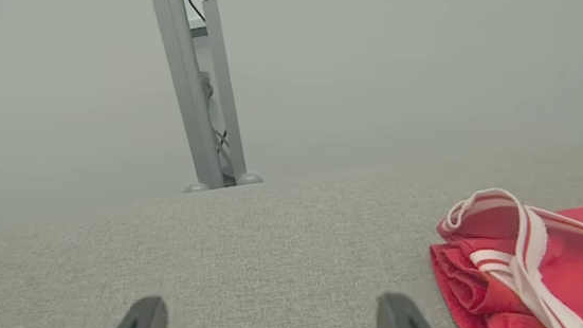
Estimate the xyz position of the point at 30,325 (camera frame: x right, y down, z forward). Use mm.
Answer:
(-152, 92, 284)

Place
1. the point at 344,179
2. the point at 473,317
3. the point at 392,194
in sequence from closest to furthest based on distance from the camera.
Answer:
the point at 473,317 → the point at 392,194 → the point at 344,179

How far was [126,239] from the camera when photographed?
373mm

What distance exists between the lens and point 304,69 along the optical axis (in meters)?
0.702

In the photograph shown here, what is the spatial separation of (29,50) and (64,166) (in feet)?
0.506

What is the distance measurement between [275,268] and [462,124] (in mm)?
504

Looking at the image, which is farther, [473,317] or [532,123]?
[532,123]

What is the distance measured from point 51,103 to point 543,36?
0.625 meters

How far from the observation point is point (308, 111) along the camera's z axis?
28.53 inches

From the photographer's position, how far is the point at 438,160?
454 millimetres

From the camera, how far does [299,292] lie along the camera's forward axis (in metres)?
0.288

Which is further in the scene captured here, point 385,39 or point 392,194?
point 385,39

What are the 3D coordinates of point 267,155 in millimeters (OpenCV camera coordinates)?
(-35, -11, 747)

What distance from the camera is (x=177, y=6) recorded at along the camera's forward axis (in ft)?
2.173

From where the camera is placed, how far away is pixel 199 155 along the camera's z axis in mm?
736

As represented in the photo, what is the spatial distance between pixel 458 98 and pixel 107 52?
452 millimetres

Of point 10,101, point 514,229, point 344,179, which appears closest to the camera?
point 514,229

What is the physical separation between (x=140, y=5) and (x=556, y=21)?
50.3 cm

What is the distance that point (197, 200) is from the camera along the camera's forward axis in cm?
42.5

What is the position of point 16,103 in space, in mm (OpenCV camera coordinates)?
(-354, -78, 682)

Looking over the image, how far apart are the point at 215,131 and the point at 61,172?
221 millimetres

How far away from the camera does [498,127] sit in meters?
0.748

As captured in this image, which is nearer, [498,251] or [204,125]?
[498,251]
